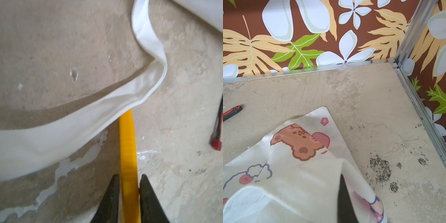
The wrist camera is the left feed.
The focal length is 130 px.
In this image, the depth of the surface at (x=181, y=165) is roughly 140mm.
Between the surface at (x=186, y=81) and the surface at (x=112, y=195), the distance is 139mm.
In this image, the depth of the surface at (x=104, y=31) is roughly 121mm.
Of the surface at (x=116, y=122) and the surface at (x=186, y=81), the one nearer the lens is the surface at (x=116, y=122).
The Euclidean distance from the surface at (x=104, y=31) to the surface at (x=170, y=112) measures 103mm.
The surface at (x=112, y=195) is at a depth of 74mm.
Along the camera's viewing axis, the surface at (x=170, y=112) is 138mm out.
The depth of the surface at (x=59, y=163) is 110mm.
